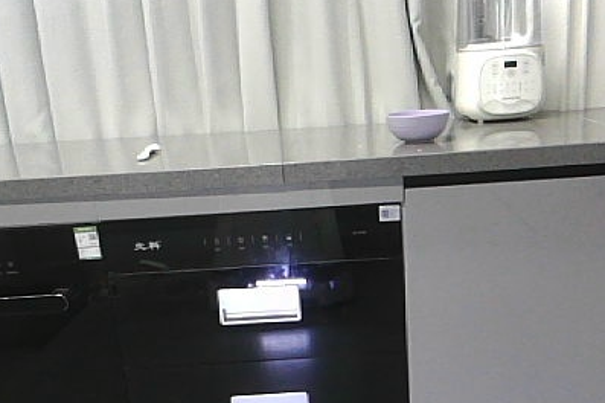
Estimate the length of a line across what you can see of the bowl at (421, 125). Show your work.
True size ≈ 11.9 cm
Opposite edges: (387, 125), (445, 125)
Size in the image = 445 - 387 = 58 px
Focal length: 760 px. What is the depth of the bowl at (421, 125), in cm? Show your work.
Depth = focal length × true size / size in the image = 760 × 11.9 / 58 = 155.9 cm
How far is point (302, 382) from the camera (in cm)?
155.8
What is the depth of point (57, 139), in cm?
203.3
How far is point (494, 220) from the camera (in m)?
1.437
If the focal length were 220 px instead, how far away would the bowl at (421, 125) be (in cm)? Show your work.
Depth = focal length × true size / size in the image = 220 × 11.9 / 58 = 45.1 cm
